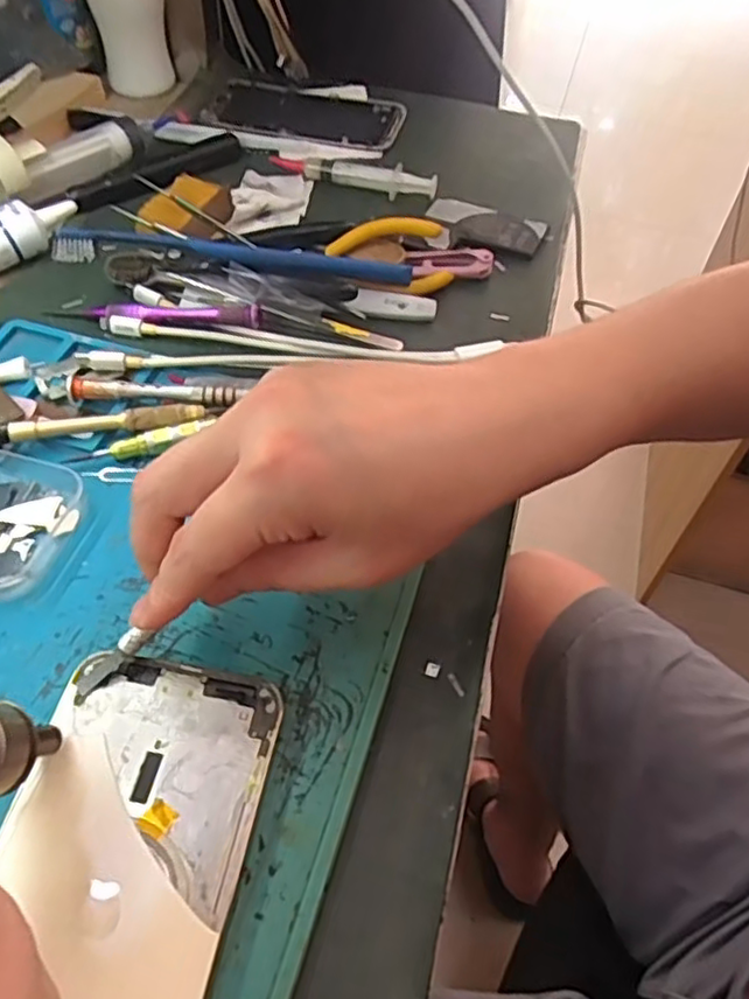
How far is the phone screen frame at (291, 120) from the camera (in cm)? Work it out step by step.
Opposite edges: (211, 103), (401, 130)
True span ≈ 14.6 cm
Span in the image = sqrt((401 - 211)^2 + (130 - 103)^2) = 192 px
Focal length ≈ 730 px
Depth = focal length * true span / span in the image = 730 * 14.6 / 192 = 55.5 cm
